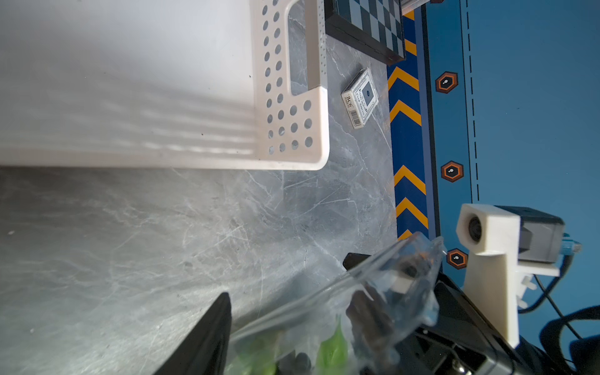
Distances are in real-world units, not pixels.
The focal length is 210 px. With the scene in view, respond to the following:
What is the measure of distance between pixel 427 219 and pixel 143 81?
60.2 cm

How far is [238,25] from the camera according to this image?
8.38 inches

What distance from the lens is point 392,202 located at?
48.9cm

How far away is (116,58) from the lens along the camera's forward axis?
142 millimetres

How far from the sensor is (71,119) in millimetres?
126

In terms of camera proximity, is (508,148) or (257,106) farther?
(508,148)

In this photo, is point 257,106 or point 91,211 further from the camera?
point 257,106

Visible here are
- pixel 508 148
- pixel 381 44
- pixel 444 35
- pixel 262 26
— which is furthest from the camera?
pixel 444 35

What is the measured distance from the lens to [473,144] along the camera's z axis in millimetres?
459

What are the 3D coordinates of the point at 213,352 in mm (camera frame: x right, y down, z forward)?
(-25, 49, 65)

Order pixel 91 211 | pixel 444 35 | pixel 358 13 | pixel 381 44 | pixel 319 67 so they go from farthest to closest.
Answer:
pixel 444 35, pixel 381 44, pixel 358 13, pixel 319 67, pixel 91 211

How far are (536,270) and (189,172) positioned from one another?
262mm

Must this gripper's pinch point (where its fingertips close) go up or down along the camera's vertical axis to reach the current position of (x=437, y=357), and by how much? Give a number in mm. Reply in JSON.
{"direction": "down", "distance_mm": 56}

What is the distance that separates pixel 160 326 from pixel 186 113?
0.510 ft

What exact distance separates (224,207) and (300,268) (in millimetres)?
128

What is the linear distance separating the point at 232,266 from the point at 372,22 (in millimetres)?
420

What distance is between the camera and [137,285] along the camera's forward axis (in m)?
0.148

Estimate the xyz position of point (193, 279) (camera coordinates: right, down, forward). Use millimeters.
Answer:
(-83, 74, 175)

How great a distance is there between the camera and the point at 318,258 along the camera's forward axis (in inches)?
11.52

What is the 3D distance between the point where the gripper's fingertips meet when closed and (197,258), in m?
0.116

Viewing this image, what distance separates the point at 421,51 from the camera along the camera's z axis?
1.680ft

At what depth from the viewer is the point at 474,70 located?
45.0 centimetres

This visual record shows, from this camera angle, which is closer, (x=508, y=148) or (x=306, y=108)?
(x=306, y=108)

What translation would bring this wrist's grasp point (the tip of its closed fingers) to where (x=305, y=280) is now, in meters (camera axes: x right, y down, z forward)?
(0.016, 0.066, 0.176)

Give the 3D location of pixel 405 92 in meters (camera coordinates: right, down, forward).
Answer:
(0.291, -0.221, 0.542)

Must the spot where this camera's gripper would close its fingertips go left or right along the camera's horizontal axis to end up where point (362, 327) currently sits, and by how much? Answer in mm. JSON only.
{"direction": "right", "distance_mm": 26}

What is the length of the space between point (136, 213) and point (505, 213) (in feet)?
0.853
